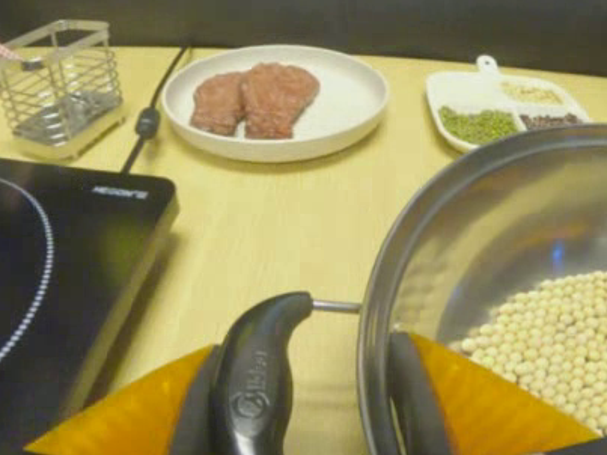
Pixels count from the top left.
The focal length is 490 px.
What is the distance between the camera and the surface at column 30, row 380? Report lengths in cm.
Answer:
~17.6 centimeters.
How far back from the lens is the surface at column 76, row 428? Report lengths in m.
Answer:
~0.098 meters.
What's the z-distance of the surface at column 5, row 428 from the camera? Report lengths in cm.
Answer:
~15.4 centimeters.
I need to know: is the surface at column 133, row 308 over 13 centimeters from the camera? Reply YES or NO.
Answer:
YES.
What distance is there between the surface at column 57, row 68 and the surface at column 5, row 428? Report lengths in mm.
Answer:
~352 millimeters.
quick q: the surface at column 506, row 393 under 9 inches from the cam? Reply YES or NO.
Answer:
YES.
